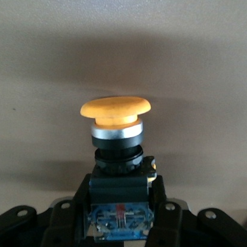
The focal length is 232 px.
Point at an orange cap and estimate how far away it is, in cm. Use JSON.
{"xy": [115, 106], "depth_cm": 12.6}
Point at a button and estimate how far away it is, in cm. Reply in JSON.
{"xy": [118, 140], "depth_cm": 12.6}
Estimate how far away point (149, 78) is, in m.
0.150
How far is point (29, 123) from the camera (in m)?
0.154
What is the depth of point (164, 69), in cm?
14.8
